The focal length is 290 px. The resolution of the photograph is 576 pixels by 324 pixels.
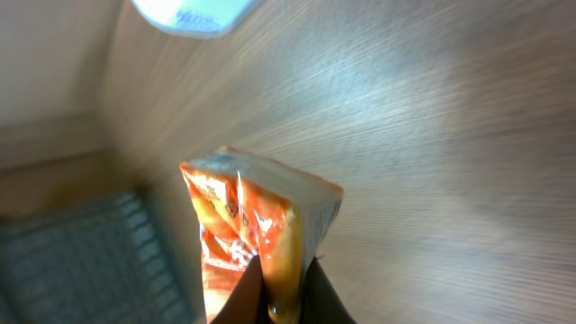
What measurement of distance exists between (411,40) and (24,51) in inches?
23.19

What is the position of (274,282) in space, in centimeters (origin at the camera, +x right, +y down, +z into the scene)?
(-0.3, 3.0, 7.2)

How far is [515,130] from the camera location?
4.59 inches

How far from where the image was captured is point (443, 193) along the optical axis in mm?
148

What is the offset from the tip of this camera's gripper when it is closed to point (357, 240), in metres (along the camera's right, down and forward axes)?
(0.051, 0.021, 0.111)

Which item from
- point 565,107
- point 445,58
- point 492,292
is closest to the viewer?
point 565,107

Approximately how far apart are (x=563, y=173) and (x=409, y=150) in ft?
0.199

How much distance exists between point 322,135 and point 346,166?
0.027m

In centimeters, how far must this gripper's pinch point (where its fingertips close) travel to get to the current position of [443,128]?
10.0

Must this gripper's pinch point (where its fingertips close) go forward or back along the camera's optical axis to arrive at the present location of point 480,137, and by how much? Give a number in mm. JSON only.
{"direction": "forward", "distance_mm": 32}

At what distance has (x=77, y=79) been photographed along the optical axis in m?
0.601

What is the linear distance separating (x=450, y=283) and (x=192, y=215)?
389mm

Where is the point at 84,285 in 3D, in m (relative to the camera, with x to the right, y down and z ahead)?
(-0.354, 0.219, 0.509)

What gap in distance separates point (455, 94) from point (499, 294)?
0.335 ft

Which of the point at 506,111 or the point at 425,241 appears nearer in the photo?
the point at 506,111

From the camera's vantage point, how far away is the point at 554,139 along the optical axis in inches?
4.28

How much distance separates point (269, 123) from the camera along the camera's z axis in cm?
23.6

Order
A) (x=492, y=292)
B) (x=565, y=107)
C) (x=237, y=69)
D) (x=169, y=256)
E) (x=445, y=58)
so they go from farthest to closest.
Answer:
(x=169, y=256) → (x=237, y=69) → (x=492, y=292) → (x=445, y=58) → (x=565, y=107)

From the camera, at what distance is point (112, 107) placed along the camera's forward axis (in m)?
0.630

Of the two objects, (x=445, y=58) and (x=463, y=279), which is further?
(x=463, y=279)

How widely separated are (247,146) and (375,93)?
0.475 feet

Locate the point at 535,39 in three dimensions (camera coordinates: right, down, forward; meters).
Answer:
(0.089, -0.044, 0.103)

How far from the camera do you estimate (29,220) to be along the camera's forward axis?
0.489 m

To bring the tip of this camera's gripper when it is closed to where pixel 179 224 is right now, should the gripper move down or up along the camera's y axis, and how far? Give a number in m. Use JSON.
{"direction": "down", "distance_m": 0.082}

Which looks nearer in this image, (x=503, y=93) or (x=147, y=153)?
(x=503, y=93)

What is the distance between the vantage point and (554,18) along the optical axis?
0.098 m

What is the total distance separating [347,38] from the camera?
0.158 m
